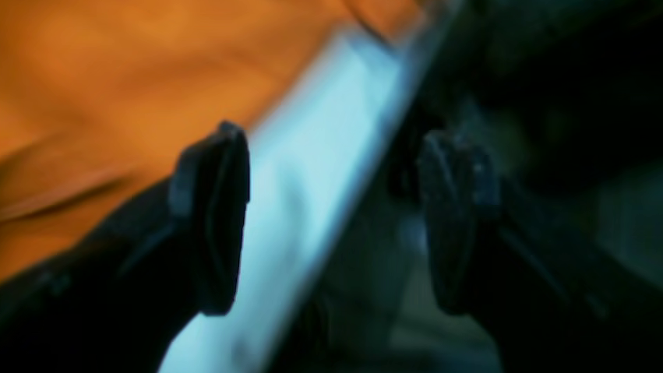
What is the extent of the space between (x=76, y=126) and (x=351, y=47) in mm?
150

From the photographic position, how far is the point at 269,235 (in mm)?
190

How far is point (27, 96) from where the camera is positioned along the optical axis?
0.167 metres

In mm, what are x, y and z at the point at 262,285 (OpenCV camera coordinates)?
(-30, 43, 182)

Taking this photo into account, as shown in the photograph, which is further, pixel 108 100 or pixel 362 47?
pixel 362 47

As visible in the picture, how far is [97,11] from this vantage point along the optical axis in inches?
7.62

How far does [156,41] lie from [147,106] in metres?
0.034

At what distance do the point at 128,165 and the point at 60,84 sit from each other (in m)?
0.044

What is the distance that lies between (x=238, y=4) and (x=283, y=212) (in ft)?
0.372

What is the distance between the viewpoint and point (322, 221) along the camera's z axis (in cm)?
20.5

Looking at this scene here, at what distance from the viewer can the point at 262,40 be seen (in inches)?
8.74

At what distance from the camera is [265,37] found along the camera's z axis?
22.3 centimetres

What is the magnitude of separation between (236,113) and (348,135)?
0.200 ft

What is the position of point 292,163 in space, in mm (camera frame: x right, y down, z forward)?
(-19, -11, 207)

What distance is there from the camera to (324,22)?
0.245 metres

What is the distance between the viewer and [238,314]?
174 millimetres

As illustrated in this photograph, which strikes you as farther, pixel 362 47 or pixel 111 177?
pixel 362 47

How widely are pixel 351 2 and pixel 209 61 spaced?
0.102m

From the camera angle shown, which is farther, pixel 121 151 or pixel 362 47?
pixel 362 47

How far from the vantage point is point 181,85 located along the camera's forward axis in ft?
0.645

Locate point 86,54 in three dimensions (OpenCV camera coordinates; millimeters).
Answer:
(-105, -57, 184)
